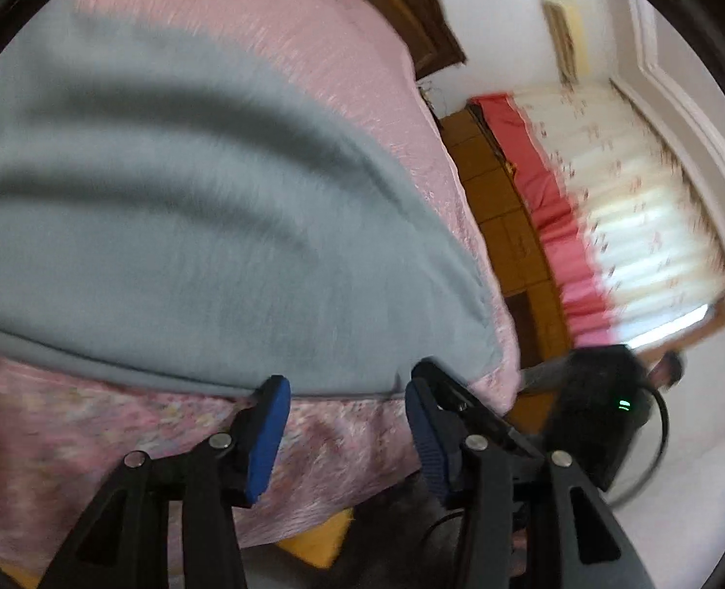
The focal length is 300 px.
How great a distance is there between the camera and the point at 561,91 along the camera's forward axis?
1795 millimetres

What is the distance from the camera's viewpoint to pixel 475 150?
6.687ft

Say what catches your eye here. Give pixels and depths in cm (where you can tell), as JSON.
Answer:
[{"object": "pink bedspread", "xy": [338, 86]}, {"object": "dark headboard", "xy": [407, 17]}, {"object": "wooden floor", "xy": [499, 193], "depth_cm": 190.0}, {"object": "person", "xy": [665, 369]}]

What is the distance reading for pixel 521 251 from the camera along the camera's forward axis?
1.766 m

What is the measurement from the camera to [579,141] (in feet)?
5.686

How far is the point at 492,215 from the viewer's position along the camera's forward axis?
190.5 cm

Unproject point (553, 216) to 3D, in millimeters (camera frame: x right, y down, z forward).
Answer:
(1394, -571, 1808)

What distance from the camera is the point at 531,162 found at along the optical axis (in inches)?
75.54

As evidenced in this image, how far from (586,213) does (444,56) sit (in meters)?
1.549

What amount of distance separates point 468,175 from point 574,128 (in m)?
1.156

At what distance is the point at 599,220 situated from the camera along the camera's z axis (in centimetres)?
163.0

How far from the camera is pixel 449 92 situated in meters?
2.008

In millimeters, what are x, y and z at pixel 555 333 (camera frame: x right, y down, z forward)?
(1192, 224, 1558)

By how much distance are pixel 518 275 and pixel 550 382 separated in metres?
0.714

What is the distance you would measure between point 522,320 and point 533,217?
2.539 ft
